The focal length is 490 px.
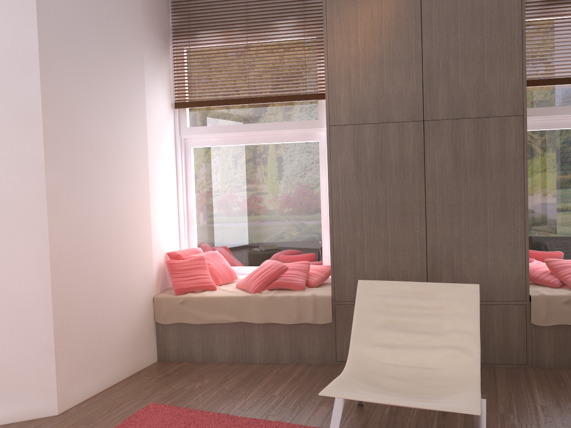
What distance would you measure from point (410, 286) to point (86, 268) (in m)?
2.08

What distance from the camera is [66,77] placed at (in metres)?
3.13

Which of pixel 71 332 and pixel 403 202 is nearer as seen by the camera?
pixel 71 332

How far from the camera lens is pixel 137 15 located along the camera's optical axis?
12.5 ft

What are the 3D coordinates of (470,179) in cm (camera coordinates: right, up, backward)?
(132, 25, -354)

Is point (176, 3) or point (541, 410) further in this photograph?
point (176, 3)

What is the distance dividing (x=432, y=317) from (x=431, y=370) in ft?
1.00

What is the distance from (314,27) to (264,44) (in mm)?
473

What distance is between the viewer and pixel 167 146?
4.29 meters

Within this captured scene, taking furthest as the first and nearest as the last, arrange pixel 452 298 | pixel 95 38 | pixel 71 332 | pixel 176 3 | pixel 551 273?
pixel 176 3 > pixel 551 273 > pixel 95 38 > pixel 71 332 > pixel 452 298

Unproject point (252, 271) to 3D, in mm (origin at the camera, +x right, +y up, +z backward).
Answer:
(-272, -481, -4119)

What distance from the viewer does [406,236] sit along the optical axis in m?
3.63

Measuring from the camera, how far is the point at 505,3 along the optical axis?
11.3ft

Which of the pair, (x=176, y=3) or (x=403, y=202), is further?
(x=176, y=3)

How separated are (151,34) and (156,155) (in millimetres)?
981

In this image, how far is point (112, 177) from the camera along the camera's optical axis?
3.51 meters

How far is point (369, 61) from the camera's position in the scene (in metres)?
3.61

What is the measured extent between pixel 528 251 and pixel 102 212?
2998 mm

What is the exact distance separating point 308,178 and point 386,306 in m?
1.80

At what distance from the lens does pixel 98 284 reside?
336cm

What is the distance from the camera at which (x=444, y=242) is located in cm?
359

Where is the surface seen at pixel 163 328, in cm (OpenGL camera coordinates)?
(-98, -91, -394)

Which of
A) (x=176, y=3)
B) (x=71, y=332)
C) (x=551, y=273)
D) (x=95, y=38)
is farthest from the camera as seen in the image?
(x=176, y=3)
